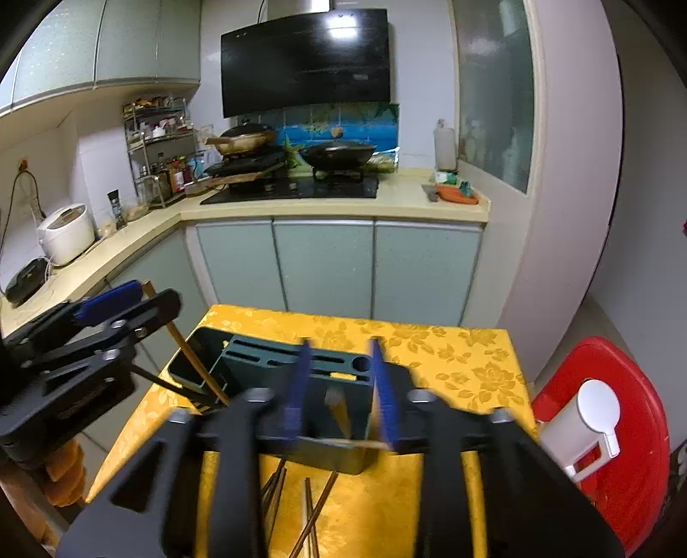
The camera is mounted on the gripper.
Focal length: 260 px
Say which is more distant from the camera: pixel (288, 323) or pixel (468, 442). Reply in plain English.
Pixel (288, 323) is further.
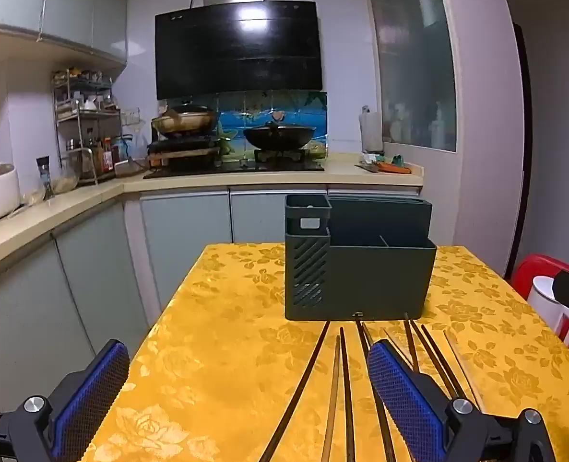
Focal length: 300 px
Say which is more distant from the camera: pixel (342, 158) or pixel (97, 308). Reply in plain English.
Pixel (342, 158) is further.
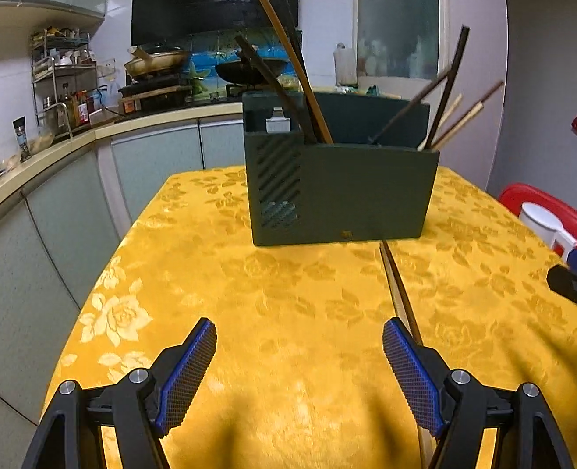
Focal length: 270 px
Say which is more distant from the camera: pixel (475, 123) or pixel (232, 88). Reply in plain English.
Pixel (232, 88) is further.
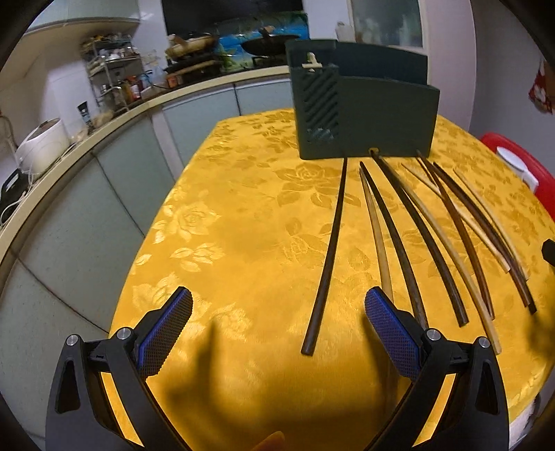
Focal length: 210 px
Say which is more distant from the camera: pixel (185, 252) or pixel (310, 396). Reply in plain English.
Pixel (185, 252) is further.
